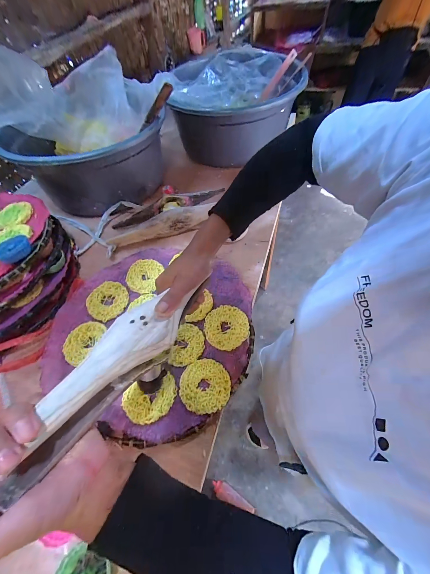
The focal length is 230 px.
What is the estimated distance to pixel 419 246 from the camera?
0.198 m

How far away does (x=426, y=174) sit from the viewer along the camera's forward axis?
0.192 meters

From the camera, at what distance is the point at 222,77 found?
713 millimetres

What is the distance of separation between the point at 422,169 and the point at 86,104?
2.795ft

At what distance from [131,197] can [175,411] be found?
1.682ft

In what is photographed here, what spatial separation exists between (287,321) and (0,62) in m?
1.430

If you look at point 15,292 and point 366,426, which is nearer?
point 366,426

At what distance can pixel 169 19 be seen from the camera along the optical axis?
1.278 metres

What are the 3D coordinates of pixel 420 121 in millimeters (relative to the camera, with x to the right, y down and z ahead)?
(173, -139, 193)

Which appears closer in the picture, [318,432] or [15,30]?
[318,432]

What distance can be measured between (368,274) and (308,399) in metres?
0.159

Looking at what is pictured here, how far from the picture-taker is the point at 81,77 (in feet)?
2.005

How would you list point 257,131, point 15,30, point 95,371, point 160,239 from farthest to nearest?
point 15,30 → point 257,131 → point 160,239 → point 95,371

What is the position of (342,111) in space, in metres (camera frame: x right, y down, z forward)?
(0.152, -0.208, 0.272)

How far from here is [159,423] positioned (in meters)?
0.337

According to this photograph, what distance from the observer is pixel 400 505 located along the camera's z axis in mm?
164

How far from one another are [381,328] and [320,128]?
244 mm

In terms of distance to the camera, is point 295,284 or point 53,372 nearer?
point 53,372

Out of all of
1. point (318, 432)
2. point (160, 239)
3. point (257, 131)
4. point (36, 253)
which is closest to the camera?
point (318, 432)

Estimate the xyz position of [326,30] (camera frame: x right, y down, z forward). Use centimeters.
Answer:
(84.8, -194.4, 173.7)

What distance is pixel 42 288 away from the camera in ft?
1.491

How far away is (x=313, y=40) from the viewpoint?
1.725 metres

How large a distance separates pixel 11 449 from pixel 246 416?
1.186m
